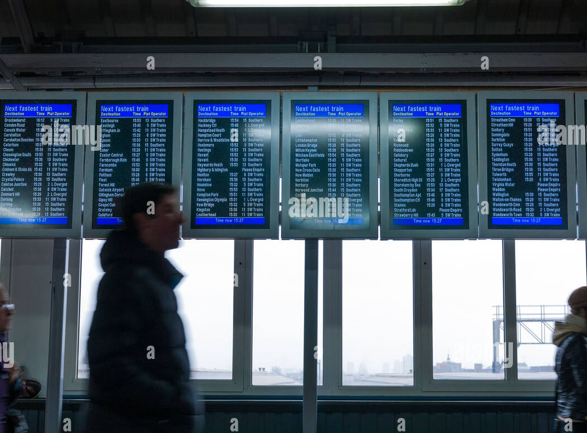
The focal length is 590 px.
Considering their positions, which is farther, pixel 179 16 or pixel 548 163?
pixel 179 16

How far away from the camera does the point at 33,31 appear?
6323 mm

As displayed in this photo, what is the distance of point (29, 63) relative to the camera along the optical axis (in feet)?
19.2

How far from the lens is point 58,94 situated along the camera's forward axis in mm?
5179

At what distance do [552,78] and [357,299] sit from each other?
10.1ft

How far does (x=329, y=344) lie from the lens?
6.50 meters

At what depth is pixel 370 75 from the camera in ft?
20.0

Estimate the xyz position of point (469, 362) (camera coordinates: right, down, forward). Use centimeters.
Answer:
(195, 162, 642)

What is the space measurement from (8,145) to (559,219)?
4654 mm

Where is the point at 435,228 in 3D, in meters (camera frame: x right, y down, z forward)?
(1.16, 0.10, 4.80)

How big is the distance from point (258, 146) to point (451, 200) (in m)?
1.68

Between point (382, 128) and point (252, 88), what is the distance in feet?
7.45

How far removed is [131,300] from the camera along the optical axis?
2205 millimetres

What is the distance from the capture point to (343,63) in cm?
559

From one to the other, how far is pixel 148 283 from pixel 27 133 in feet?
11.5

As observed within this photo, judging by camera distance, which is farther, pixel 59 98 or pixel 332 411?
pixel 332 411

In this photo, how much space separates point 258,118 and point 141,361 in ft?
10.6

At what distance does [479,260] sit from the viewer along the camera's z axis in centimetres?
660

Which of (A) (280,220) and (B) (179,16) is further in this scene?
(B) (179,16)

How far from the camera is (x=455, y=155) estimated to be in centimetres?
493

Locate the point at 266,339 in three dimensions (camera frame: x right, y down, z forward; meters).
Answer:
(-0.30, 1.38, 6.60)
